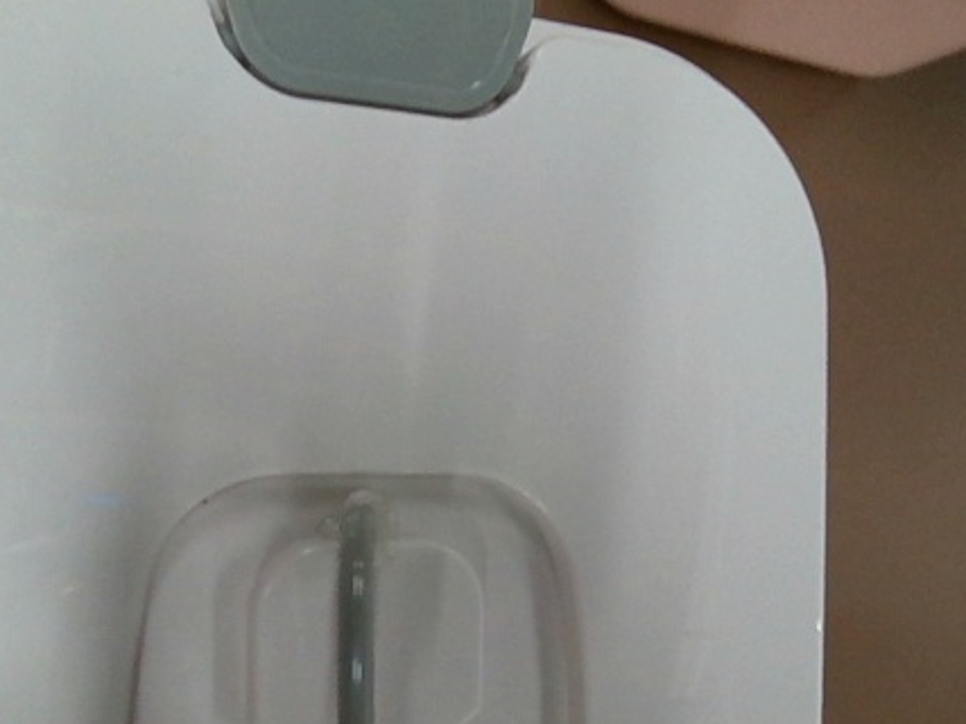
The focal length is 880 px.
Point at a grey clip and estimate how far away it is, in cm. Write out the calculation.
Pixel: (347, 26)
Edge pixels: (223, 1), (516, 56)
Span in the image = sqrt((516 - 223)^2 + (56 - 1)^2) = 298 px
Physical span ≈ 6.6 cm
Depth = focal length * physical span / span in the image = 880 * 6.6 / 298 = 19.5 cm
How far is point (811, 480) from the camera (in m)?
0.225
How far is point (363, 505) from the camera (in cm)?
18.1
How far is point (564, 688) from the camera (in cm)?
21.7
